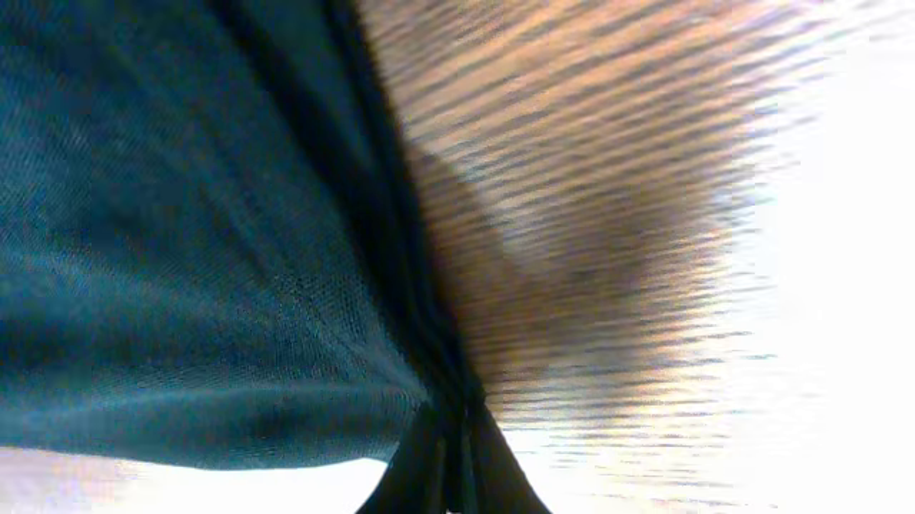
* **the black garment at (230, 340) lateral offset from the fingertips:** Left 0.055m
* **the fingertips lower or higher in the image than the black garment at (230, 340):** Lower
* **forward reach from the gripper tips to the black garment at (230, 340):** 0.024m
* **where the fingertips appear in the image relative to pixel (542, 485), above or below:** Above
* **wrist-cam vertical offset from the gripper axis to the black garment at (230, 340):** Up 0.004m
